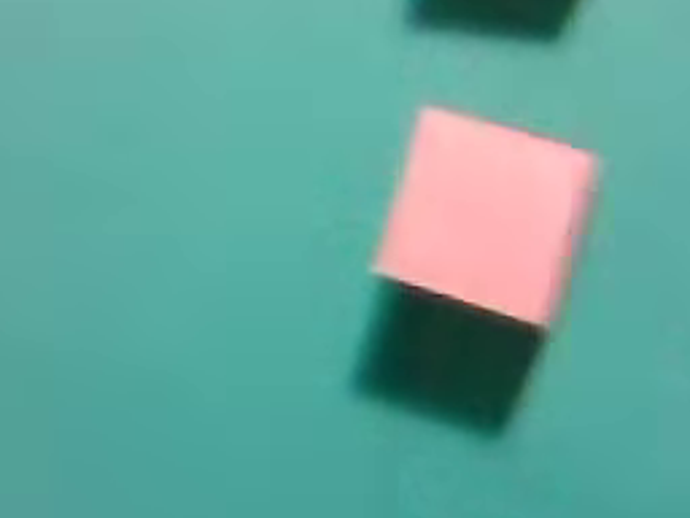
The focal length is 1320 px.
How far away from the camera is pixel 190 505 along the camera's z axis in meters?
0.255

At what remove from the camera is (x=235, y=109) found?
0.263 meters

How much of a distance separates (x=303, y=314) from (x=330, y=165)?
0.096ft

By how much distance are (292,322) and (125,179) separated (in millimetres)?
44

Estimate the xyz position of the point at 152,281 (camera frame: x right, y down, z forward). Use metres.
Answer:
(-0.038, 0.005, 0.261)

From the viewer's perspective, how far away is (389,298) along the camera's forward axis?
0.253m

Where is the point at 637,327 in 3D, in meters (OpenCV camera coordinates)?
(0.055, 0.013, 0.244)

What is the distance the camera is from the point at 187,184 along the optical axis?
0.262 metres

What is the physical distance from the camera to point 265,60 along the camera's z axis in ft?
0.861

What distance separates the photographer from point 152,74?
10.47 inches

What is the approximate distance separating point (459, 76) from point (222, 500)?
93 millimetres

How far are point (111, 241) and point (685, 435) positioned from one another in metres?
0.117

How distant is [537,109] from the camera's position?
251 millimetres

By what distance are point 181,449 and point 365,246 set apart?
0.174 ft

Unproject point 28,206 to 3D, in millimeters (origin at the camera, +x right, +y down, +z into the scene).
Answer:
(-62, -10, 266)

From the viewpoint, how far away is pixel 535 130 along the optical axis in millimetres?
251

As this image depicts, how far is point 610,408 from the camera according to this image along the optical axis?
0.243m

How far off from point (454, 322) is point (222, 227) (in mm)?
49
